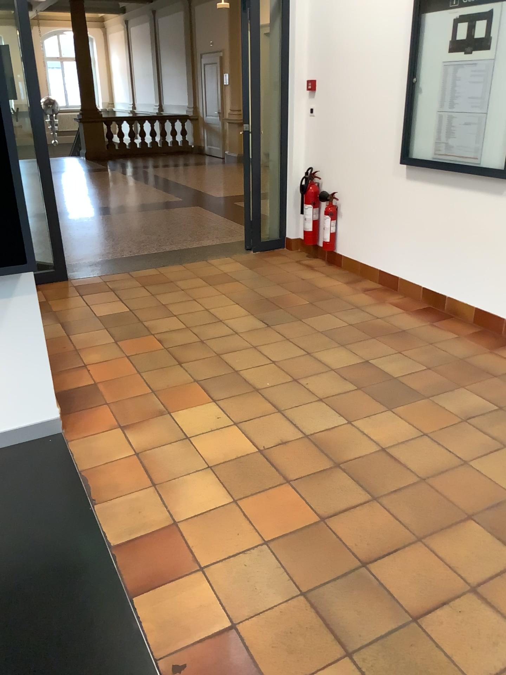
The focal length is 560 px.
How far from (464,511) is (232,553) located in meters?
0.91

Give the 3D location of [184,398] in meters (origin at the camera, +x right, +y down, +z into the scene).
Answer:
(-0.36, 0.36, 2.96)

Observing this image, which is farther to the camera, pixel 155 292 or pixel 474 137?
pixel 155 292

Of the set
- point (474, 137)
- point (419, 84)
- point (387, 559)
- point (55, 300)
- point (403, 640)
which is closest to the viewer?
point (403, 640)

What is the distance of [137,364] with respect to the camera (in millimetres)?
3316

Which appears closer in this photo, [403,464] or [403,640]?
[403,640]

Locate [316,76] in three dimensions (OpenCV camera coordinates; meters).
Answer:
(0.57, -2.25, 4.98)

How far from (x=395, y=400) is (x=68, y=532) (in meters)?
1.72

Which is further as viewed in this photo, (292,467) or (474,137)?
(474,137)

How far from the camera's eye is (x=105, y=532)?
2.06m

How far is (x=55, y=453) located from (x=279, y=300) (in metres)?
2.24

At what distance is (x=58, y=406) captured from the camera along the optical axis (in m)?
2.89

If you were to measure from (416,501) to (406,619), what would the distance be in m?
0.56

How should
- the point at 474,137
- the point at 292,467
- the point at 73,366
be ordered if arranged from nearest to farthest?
1. the point at 292,467
2. the point at 73,366
3. the point at 474,137

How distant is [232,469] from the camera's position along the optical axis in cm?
241

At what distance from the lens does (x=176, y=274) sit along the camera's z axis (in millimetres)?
4855

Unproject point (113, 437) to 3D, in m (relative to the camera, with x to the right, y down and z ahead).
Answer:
(-0.65, 0.50, 2.62)

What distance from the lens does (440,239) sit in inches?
158

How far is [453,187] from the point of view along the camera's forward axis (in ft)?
12.4

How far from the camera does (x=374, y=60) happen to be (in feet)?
13.8

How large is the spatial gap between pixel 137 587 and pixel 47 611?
28cm

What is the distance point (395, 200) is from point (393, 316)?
0.96 m

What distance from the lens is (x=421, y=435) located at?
2.64m
